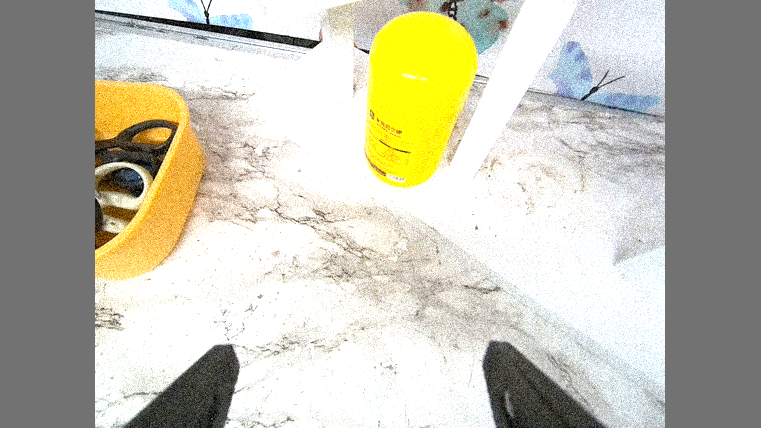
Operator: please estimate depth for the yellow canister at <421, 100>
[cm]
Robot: 18.1
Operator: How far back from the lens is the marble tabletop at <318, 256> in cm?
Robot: 24.9
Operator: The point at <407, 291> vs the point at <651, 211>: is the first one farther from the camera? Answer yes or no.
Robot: no
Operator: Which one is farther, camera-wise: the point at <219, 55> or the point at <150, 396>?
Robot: point at <219, 55>
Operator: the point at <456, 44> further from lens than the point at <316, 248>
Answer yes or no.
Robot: no
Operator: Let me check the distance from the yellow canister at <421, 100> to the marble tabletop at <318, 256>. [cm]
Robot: 14.8
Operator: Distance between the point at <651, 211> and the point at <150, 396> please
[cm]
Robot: 44.3
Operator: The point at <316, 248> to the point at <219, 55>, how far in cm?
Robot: 29.4
